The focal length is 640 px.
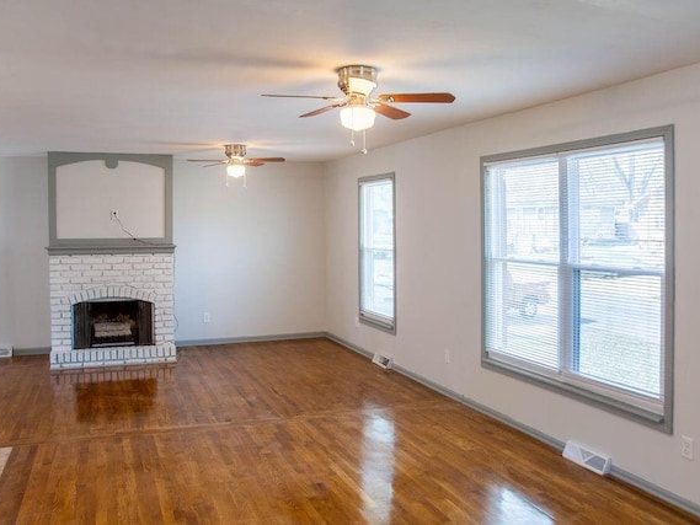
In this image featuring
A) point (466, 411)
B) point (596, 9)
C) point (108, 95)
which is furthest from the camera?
point (466, 411)

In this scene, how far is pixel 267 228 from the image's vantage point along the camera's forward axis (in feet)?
28.5

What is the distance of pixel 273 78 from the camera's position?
3.62 meters

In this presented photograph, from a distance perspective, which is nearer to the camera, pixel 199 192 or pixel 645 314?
pixel 645 314

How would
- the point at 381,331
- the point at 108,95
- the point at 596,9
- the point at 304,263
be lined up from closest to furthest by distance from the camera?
the point at 596,9 < the point at 108,95 < the point at 381,331 < the point at 304,263

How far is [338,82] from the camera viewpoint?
11.5 ft

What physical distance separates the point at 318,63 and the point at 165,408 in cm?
344

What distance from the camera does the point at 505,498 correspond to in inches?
144

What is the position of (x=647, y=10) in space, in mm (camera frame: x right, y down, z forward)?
(1172, -994, 2556)

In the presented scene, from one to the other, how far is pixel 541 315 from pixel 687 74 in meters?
1.92

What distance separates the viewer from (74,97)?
4102 mm

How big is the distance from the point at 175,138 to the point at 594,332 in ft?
13.4

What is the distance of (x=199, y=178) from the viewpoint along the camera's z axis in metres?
8.32

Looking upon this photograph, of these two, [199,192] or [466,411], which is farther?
[199,192]

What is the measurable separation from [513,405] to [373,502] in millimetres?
1780

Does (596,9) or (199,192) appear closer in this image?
(596,9)

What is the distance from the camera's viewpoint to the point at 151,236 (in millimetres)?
7575

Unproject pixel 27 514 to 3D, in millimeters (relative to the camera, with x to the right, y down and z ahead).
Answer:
(-1739, 1360, 3425)

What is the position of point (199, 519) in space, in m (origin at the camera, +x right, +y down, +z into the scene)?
(-0.80, 1.36, 3.39)

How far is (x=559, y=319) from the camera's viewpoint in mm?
4542

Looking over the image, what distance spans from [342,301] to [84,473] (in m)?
4.79

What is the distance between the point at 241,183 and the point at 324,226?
50.9 inches

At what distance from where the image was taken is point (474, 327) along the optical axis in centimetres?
546
